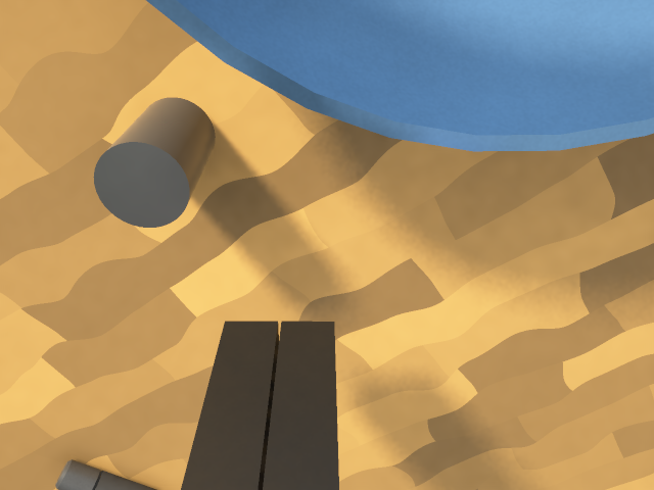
<question>Distance from camera to the spot at pixel <64, 272>: does it exceed 40 centimetres?</question>
<answer>No</answer>
<question>The cylinder at <155, 163> — depth? Measure in cm.</question>
<answer>10.3 centimetres</answer>
<question>In this image, is the spot at pixel <90, 172> over 6.3 centimetres away from the camera?</question>
<answer>Yes</answer>
<question>distance from camera to the spot at pixel <205, 213>? Measure in cm.</question>
<answer>14.5 centimetres</answer>
<question>What depth does the camera see the spot at pixel <413, 328> at? Measure in cm.</question>
<answer>16.7 centimetres</answer>
<question>How far is the spot at pixel <625, 167> from where the picture was taken? Measure in cm.</question>
<answer>14.0 centimetres</answer>
<question>Length of the straight line joining the cylinder at <155, 163> and the spot at pixel <625, 167>? Measure in cm.</question>
<answer>11.9 centimetres</answer>
